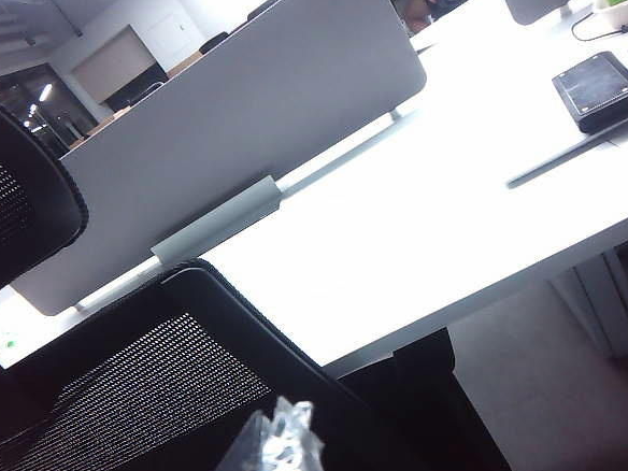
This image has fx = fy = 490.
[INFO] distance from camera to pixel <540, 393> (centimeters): 124
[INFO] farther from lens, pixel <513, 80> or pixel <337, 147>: pixel <337, 147>
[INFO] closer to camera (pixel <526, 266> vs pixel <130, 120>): pixel <526, 266>
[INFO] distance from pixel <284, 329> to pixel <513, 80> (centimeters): 64
